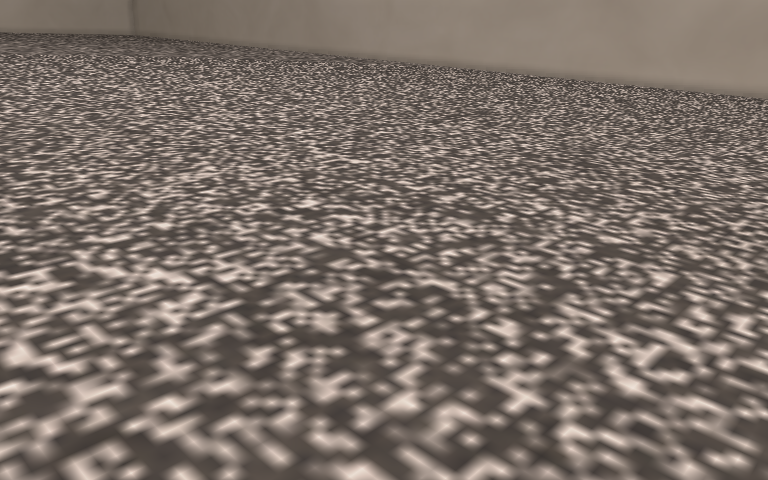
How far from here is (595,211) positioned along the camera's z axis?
59.7 centimetres

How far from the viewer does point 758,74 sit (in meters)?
1.86

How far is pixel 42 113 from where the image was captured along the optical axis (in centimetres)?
100.3

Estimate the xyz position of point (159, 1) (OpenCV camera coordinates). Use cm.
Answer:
(-160.8, -170.8, 425.1)

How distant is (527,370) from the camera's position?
0.31 metres

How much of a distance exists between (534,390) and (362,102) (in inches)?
43.75

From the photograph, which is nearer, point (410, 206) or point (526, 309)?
point (526, 309)

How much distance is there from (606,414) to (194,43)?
12.738 feet

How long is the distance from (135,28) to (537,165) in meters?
4.61

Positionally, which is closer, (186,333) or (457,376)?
(457,376)

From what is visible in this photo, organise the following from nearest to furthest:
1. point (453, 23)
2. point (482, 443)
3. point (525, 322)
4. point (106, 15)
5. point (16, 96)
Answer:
1. point (482, 443)
2. point (525, 322)
3. point (16, 96)
4. point (453, 23)
5. point (106, 15)

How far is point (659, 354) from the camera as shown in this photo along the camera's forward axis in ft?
1.10

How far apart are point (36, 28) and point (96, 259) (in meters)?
4.55

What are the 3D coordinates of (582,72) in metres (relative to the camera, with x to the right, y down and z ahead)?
(0.751, -0.634, 2.246)

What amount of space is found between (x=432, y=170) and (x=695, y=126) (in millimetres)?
755

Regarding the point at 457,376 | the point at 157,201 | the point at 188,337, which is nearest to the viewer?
the point at 457,376

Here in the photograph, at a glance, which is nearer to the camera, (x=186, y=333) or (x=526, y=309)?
(x=186, y=333)

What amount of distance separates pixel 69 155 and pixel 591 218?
60.9 cm

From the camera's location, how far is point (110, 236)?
0.47m

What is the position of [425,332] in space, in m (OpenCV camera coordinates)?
(0.024, 0.054, 0.346)

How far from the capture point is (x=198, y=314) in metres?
0.35

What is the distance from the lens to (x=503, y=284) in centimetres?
41.6

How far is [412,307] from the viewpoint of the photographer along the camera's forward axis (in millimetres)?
376
